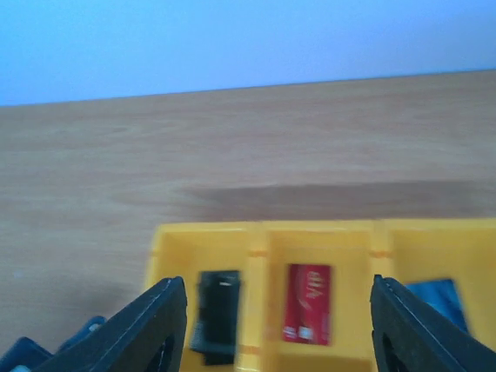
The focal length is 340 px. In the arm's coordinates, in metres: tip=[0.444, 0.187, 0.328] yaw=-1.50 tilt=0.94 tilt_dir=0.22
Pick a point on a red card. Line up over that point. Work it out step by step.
Red card: at (309, 302)
Going straight down, the gripper lands at: (338, 335)
Error right in the picture ≈ -0.031 m
Error up in the picture ≈ 0.034 m
Picture right, in the arm's axes = (cos(yaw), sin(yaw)) = (cos(-1.50), sin(-1.50)) = (0.071, -0.997)
Picture up, in the arm's axes = (-sin(yaw), cos(yaw)) = (0.997, 0.071)
Move = error right × picture right + error up × picture up = -0.031 × (0.071, -0.997) + 0.034 × (0.997, 0.071) = (0.032, 0.033) m
New position = tip + move = (0.444, 0.187) + (0.032, 0.033) = (0.476, 0.220) m
Length of the move = √(0.032² + 0.033²) = 0.046 m
Already lined up (within 0.02 m)? 0.046 ≥ 0.02, so no
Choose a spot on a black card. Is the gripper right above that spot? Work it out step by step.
Black card: at (218, 312)
Going straight down, the gripper lands at: (338, 335)
Error right in the picture ≈ -0.138 m
Error up in the picture ≈ 0.026 m
Picture right, in the arm's axes = (cos(yaw), sin(yaw)) = (cos(-1.50), sin(-1.50)) = (0.071, -0.997)
Picture up, in the arm's axes = (-sin(yaw), cos(yaw)) = (0.997, 0.071)
Move = error right × picture right + error up × picture up = -0.138 × (0.071, -0.997) + 0.026 × (0.997, 0.071) = (0.016, 0.139) m
New position = tip + move = (0.444, 0.187) + (0.016, 0.139) = (0.460, 0.326) m
Length of the move = √(0.016² + 0.139²) = 0.140 m
Lined up (within 0.02 m)? 0.140 ≥ 0.02, so no
